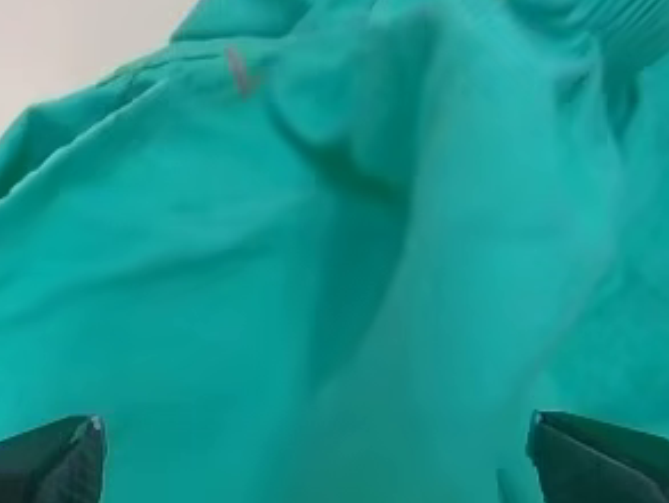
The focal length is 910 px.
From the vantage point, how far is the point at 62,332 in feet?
0.557

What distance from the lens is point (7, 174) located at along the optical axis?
0.607 feet

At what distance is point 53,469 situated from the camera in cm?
7.8

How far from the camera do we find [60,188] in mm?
172

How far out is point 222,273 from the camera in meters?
0.170

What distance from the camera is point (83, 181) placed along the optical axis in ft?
0.568

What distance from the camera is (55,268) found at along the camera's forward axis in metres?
0.171

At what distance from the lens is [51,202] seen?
0.172 meters
